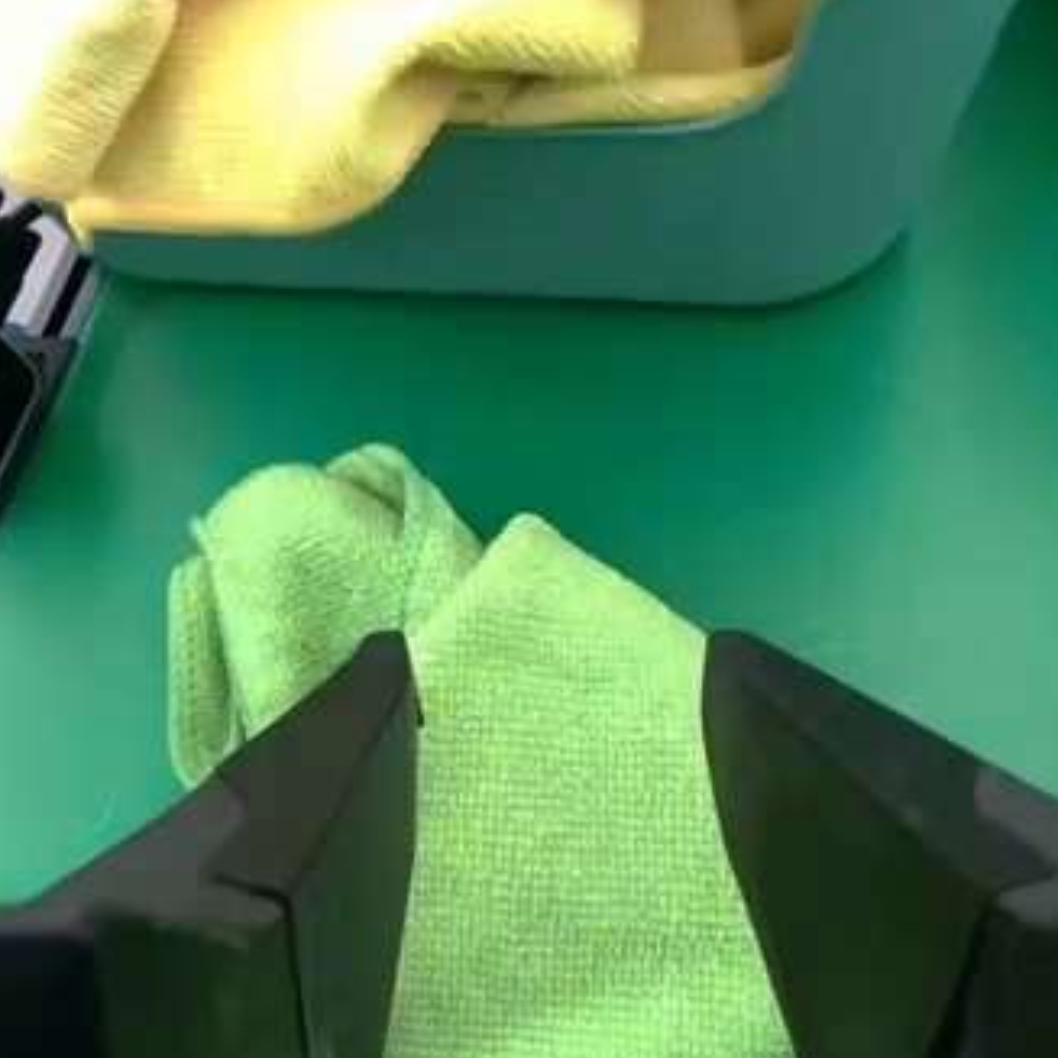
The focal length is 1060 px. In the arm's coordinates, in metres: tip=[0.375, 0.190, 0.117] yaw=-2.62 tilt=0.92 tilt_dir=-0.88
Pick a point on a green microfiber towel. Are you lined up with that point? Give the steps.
Green microfiber towel: at (580, 972)
Going straight down, the gripper lands at: (624, 887)
Gap right in the image ≈ -0.009 m
Gap up in the image ≈ -0.013 m
Image right, in the arm's axes = (cos(yaw), sin(yaw)) = (cos(-2.62), sin(-2.62)) = (-0.867, -0.498)
Image up, in the arm's axes = (-sin(yaw), cos(yaw)) = (0.498, -0.867)
Move = gap right × image right + gap up × image up = -0.009 × (-0.867, -0.498) + (-0.013) × (0.498, -0.867) = (0.001, 0.016) m
Goal = tip + move = (0.375, 0.190) + (0.001, 0.016) = (0.376, 0.206) m
Length of the move = √(0.001² + 0.016²) = 0.016 m
Lined up (within 0.02 m)? 0.016 < 0.02, so yes
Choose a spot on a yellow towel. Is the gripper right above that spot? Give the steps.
Yellow towel: at (215, 82)
Going straight down, the gripper lands at: (624, 887)
Gap right in the image ≈ -0.063 m
Gap up in the image ≈ 0.143 m
Image right, in the arm's axes = (cos(yaw), sin(yaw)) = (cos(-2.62), sin(-2.62)) = (-0.867, -0.498)
Image up, in the arm's axes = (-sin(yaw), cos(yaw)) = (0.498, -0.867)
Move = gap right × image right + gap up × image up = -0.063 × (-0.867, -0.498) + 0.143 × (0.498, -0.867) = (0.126, -0.093) m
Goal = tip + move = (0.375, 0.190) + (0.126, -0.093) = (0.501, 0.097) m
Length of the move = √(0.126² + (-0.093)²) = 0.157 m
Lined up (within 0.02 m)? 0.157 ≥ 0.02, so no
